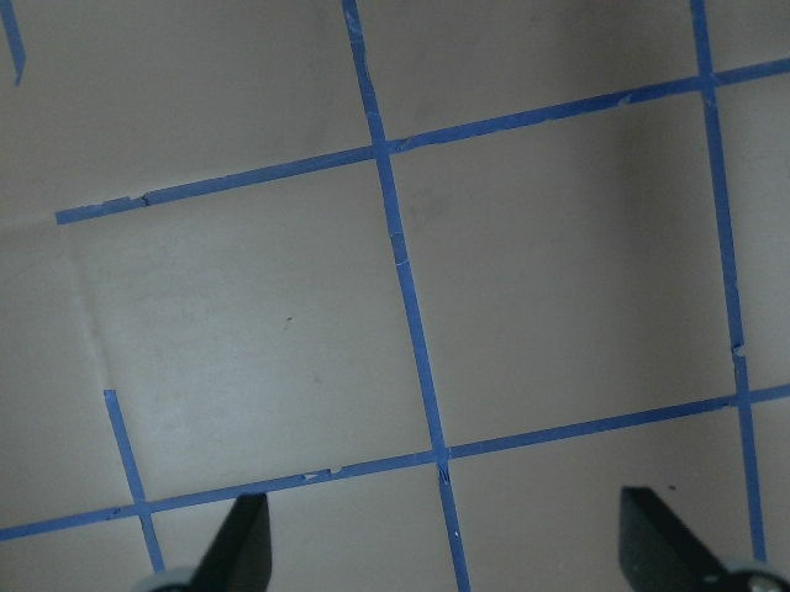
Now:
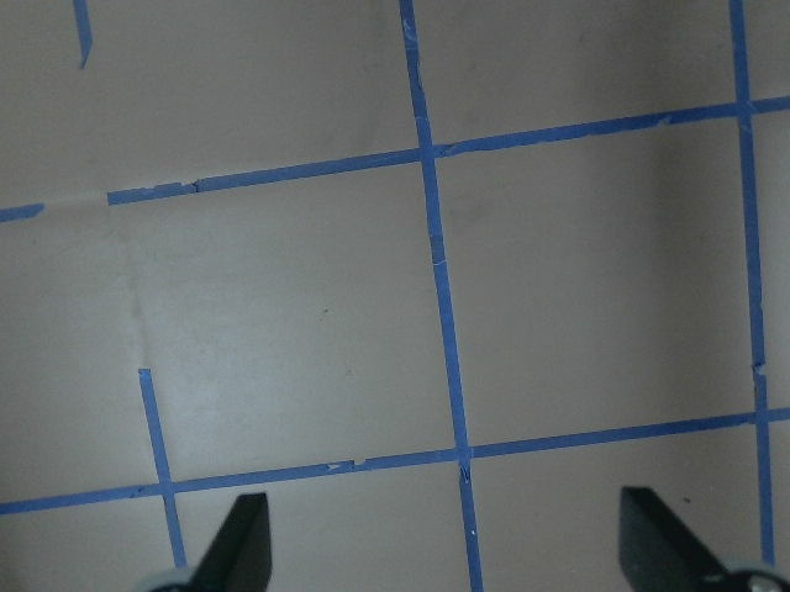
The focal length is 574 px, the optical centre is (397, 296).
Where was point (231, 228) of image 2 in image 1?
[185, 241]
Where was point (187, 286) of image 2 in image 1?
[145, 303]
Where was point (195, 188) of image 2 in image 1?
[145, 201]
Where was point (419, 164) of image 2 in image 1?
[373, 162]
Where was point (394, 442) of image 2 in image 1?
[369, 447]
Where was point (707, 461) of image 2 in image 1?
[691, 447]
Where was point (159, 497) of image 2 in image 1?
[136, 518]
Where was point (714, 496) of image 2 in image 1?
[699, 482]
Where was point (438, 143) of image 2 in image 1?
[392, 139]
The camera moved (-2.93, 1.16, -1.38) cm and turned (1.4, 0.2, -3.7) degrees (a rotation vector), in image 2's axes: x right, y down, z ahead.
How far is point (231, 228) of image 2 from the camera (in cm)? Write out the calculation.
Match in image 1: (185, 241)
Lens distortion: small
Corrected for the turn = (185, 241) rotated by (-1.4, -0.2, 3.7) degrees = (187, 241)
Disparity in x = 187 - 231 = -44 px
Pixels from centre = 187 - 397 = -210 px
Depth = (focal length * move right - pixels from centre * move ahead) / disparity = (574 * (-2.93) - (-210) * (-1.38)) / (-44) = (-1681.82 - 289.8) / (-44) = -1971.62 / (-44) = 44.8 cm
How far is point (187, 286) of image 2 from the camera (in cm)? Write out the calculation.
Match in image 1: (145, 303)
Lens distortion: small
Corrected for the turn = (145, 303) rotated by (-1.4, -0.2, 3.7) degrees = (142, 301)
Disparity in x = 142 - 187 = -45 px
Pixels from centre = 142 - 397 = -255 px
Depth = (focal length * move right - pixels from centre * move ahead) / disparity = (574 * (-2.93) - (-255) * (-1.38)) / (-45) = (-1681.82 - 351.9) / (-45) = -2033.72 / (-45) = 45.2 cm
